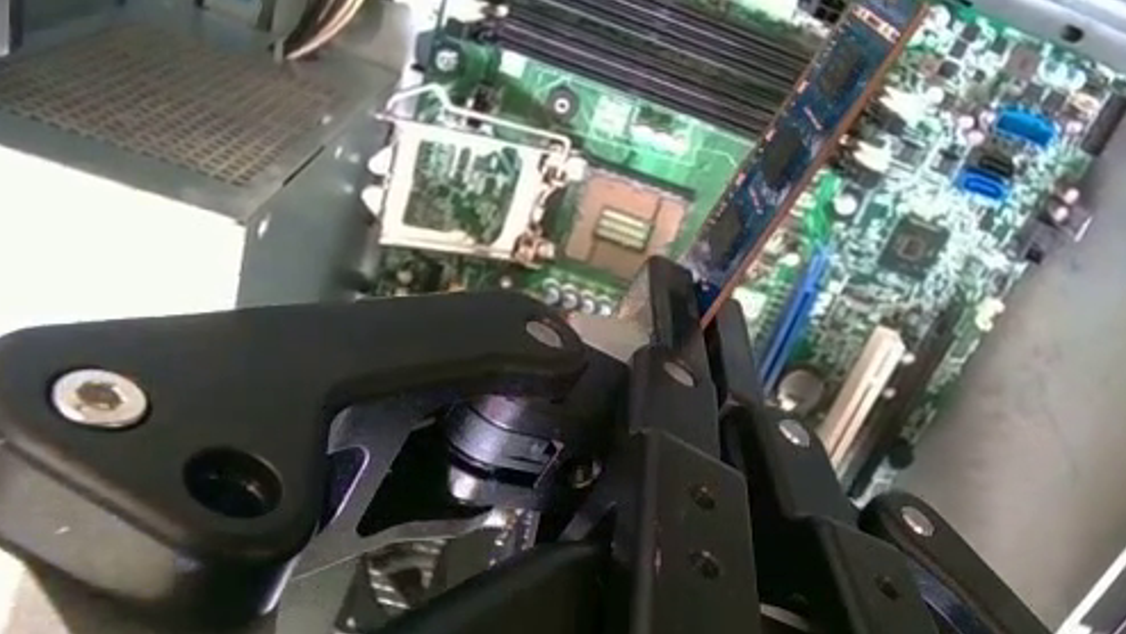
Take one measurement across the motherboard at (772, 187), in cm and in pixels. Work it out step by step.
Real size ~ 24.1 cm
Edges: (432, 48), (1010, 285)
Size in pixels = sqrt((1010 - 432)**2 + (285 - 48)**2) = 625 px
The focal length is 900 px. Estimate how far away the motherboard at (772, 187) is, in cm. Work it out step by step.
Distance = focal length * real size / size in pixels = 900 * 24.1 / 625 = 34.7 cm
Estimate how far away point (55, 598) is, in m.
0.065
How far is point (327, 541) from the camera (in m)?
0.091
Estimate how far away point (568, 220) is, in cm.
34.8
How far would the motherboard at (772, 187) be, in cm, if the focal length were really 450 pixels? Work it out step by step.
Distance = focal length * real size / size in pixels = 450 * 24.1 / 625 = 17.4 cm
